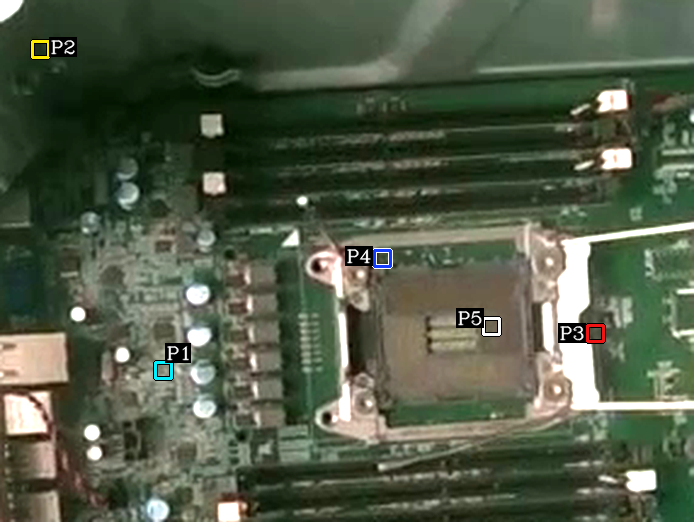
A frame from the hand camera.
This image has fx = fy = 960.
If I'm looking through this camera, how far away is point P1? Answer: approximately 34.4 cm
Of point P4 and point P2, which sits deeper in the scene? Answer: point P4
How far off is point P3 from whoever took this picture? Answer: approximately 36.5 cm
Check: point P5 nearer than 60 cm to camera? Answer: yes
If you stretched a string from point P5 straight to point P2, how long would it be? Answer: approximately 18.6 cm
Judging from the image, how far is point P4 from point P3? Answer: approximately 8.4 cm
